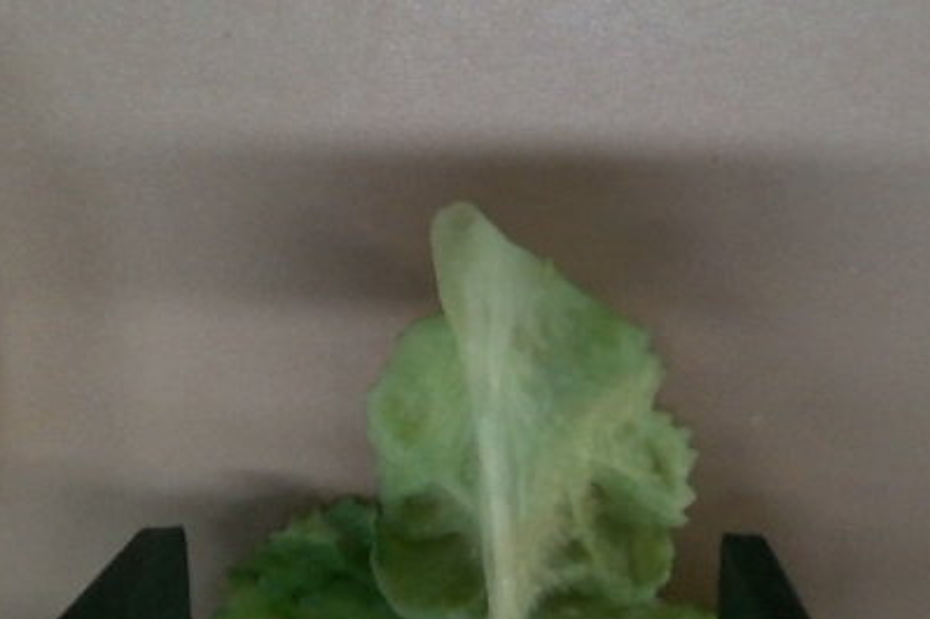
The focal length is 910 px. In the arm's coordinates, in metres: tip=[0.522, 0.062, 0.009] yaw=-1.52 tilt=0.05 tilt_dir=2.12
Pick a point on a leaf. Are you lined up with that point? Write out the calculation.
Leaf: pixel (517, 552)
Where the gripper would land: (464, 547)
Gap right in the picture ≈ 0.010 m
Gap up in the picture ≈ 0.002 m
Picture right, in the arm's axes = (cos(yaw), sin(yaw)) = (cos(-1.52), sin(-1.52)) = (0.051, -0.999)
Picture up, in the arm's axes = (-sin(yaw), cos(yaw)) = (0.999, 0.051)
Move = gap right × picture right + gap up × picture up = 0.010 × (0.051, -0.999) + 0.002 × (0.999, 0.051) = (0.003, -0.010) m
Target = tip + move = (0.522, 0.062) + (0.003, -0.010) = (0.525, 0.052) m
Distance to move = √(0.003² + (-0.010)²) = 0.010 m
Lined up (within 0.02 m)? 0.010 < 0.02, so yes
